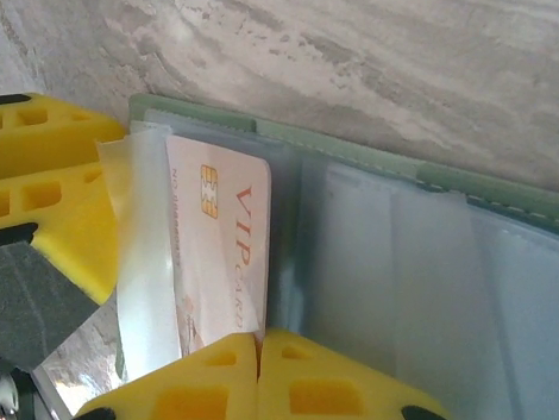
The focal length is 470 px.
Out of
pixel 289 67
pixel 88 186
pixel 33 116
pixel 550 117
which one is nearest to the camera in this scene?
pixel 550 117

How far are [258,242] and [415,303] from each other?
31 mm

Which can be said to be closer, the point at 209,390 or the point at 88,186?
the point at 209,390

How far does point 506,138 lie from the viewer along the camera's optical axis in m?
0.07

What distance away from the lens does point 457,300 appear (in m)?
0.08

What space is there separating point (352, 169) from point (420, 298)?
27 millimetres

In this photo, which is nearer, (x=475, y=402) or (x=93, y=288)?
(x=475, y=402)

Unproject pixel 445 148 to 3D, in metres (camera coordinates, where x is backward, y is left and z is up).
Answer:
(-0.079, -0.028, 0.010)

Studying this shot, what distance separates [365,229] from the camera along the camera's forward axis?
92 millimetres

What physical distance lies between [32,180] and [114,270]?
35 millimetres

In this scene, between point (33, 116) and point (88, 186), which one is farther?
point (33, 116)

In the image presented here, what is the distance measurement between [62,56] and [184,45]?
0.310ft

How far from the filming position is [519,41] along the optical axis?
0.223 feet

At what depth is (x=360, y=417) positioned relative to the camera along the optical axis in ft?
0.21

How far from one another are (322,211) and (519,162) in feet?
0.13

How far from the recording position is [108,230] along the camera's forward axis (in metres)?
0.13

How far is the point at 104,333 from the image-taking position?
7.98 inches

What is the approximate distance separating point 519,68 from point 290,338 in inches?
2.31

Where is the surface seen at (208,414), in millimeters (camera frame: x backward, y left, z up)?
(-75, 11, -32)

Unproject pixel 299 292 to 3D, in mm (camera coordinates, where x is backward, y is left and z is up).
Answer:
(-110, -4, -19)

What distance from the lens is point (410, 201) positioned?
0.09 meters

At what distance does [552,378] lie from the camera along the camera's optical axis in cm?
7.3

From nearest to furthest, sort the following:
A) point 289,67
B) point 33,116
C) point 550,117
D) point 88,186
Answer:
point 550,117, point 289,67, point 88,186, point 33,116
